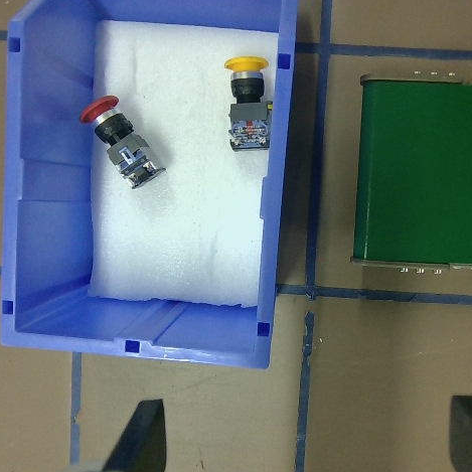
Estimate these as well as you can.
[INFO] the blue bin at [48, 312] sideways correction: 19 centimeters left.
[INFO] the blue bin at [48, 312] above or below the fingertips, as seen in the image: Above.
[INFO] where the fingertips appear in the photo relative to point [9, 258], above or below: Below.
